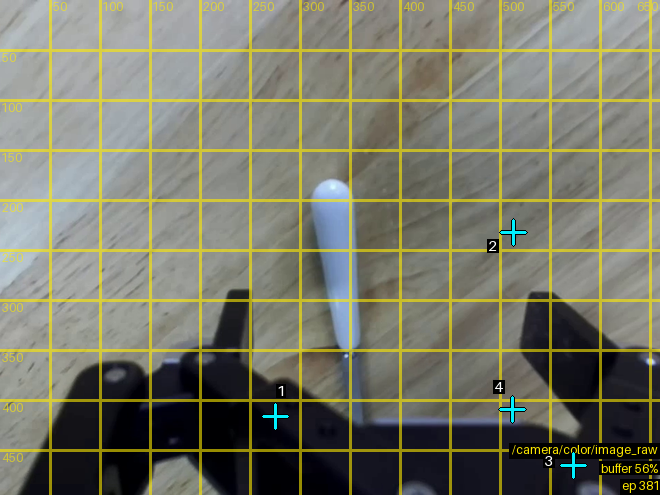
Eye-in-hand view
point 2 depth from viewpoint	17.4 centimeters.
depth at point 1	8.8 centimeters.
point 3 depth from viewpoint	7.7 centimeters.
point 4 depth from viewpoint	20.2 centimeters.
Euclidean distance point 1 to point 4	14.3 centimeters.
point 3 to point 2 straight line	10.7 centimeters.
